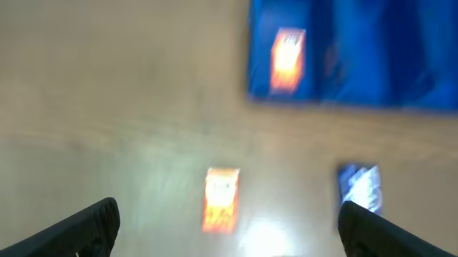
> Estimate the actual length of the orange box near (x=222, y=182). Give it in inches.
About 3 inches.
